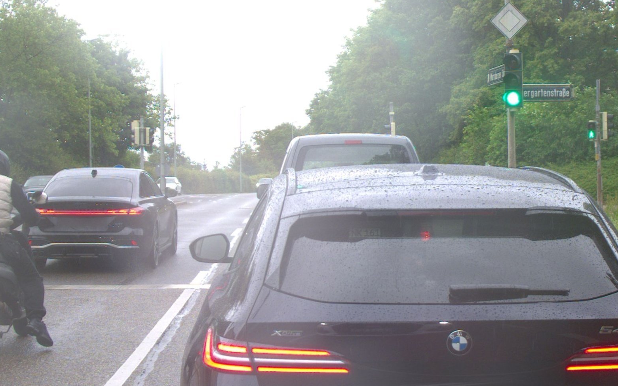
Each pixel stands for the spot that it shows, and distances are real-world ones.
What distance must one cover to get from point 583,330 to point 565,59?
5417 cm

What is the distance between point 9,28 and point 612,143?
130 ft

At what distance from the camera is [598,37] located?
63808 millimetres

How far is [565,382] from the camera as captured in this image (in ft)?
14.1

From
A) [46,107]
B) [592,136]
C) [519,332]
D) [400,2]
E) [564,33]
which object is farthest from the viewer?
[46,107]

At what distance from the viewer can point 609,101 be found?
50.7 m

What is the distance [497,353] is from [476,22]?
58707 millimetres

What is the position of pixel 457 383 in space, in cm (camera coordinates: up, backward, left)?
(-60, -429, -47)

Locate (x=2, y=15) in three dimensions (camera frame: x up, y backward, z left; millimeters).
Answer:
(10325, -79653, 17950)

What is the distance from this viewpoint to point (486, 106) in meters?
58.4

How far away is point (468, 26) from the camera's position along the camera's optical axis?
64.2 meters

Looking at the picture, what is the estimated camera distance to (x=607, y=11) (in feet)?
190

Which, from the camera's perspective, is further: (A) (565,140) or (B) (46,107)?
(B) (46,107)

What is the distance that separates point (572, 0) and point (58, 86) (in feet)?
100

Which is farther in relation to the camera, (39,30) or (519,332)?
(39,30)

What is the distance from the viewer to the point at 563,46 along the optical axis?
5761 cm

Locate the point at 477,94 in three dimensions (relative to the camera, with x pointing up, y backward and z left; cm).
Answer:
(428, -5912, -736)

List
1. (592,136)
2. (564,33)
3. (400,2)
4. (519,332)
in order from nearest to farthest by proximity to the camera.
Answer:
(519,332)
(592,136)
(564,33)
(400,2)

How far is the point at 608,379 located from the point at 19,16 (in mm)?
78194

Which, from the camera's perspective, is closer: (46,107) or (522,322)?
(522,322)

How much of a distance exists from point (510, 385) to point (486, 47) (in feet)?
196

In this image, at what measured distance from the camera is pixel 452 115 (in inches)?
2596

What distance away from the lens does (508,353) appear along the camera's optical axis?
424 cm
